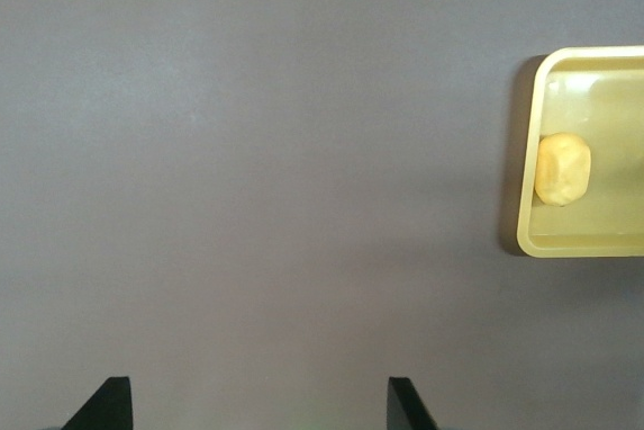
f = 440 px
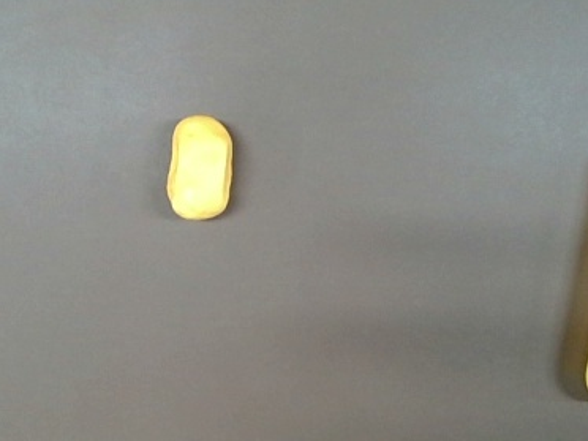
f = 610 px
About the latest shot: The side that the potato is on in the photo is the left.
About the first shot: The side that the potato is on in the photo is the right.
